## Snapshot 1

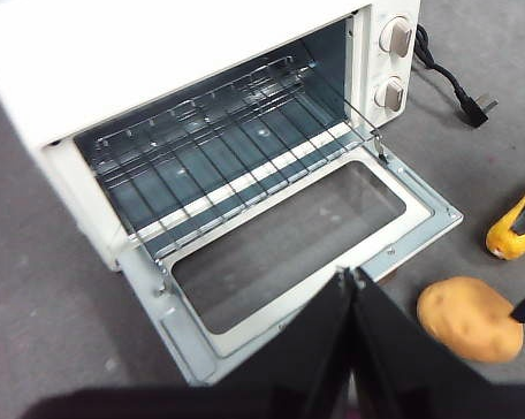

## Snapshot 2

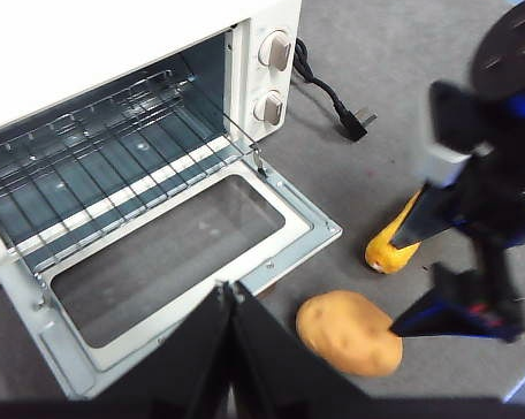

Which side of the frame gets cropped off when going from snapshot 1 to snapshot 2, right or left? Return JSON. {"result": "left"}
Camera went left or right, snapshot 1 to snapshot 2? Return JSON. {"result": "right"}
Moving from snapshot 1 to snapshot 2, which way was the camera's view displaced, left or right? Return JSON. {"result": "right"}
